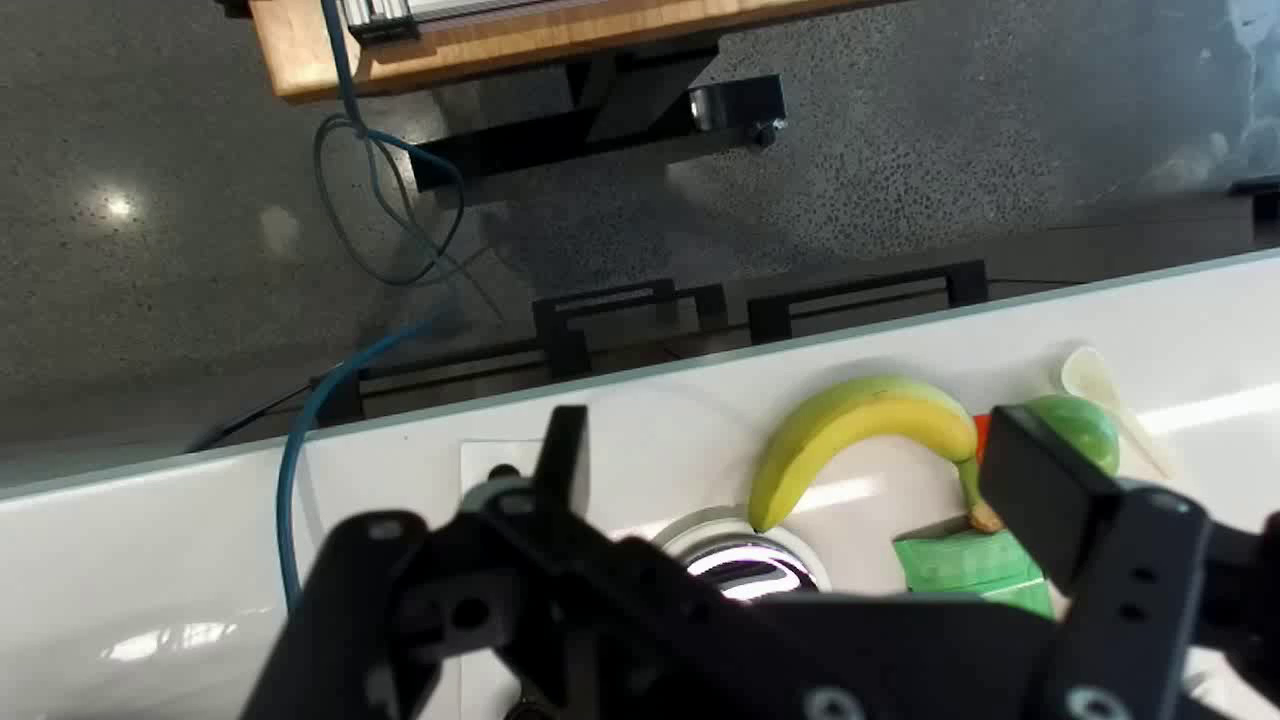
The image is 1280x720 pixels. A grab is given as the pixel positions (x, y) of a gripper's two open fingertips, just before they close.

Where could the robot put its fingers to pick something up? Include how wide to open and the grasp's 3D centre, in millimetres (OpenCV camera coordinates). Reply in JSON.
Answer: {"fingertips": [[266, 515], [315, 510]], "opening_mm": 29, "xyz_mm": [-220, 93, 457]}

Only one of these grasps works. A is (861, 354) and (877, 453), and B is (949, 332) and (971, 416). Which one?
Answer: A

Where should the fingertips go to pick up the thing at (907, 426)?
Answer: [[836, 369], [850, 452]]

